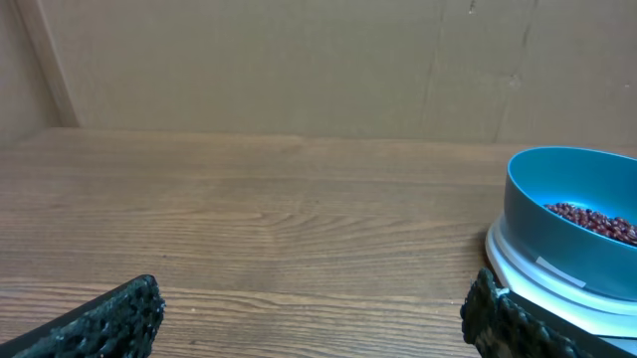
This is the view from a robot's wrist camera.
Looking at the spot at pixel (471, 299) and the spot at pixel (86, 87), what sits nearer the lens is the spot at pixel (471, 299).
Measured from the camera, the spot at pixel (502, 199) is 441 mm away.
From the lens, the spot at pixel (273, 210) is about 411 mm away.
